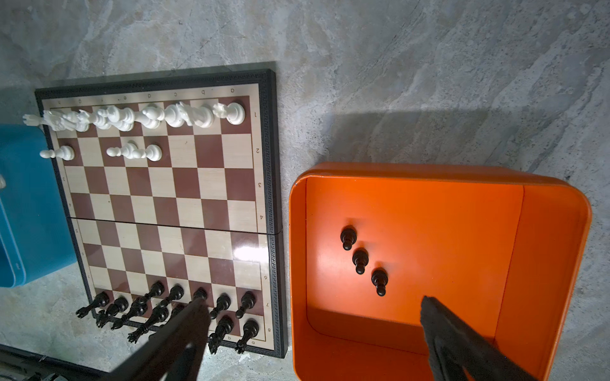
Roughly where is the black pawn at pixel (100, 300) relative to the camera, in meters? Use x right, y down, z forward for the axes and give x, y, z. -0.282, 0.140, 0.284
